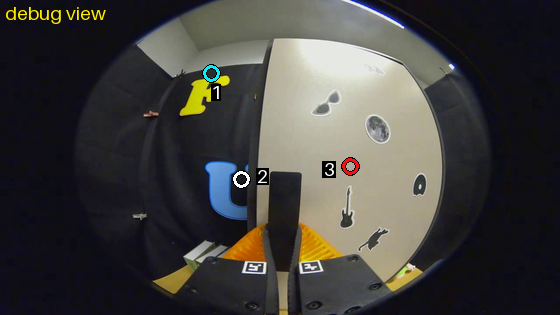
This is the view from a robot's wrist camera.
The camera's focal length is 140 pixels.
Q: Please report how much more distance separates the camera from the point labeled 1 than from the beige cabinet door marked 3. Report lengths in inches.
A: about 20.9 in
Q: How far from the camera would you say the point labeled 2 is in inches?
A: about 24.7 in
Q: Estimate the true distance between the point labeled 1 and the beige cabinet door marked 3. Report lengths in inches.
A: about 41.1 in
